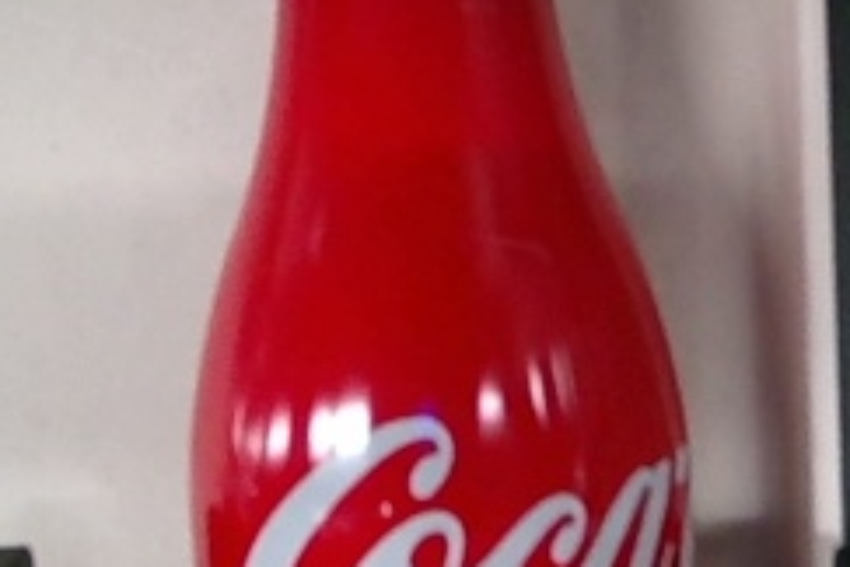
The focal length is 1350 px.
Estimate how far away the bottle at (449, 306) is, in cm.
14.0
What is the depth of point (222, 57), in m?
0.181
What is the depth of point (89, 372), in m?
0.184
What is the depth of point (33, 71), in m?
0.185
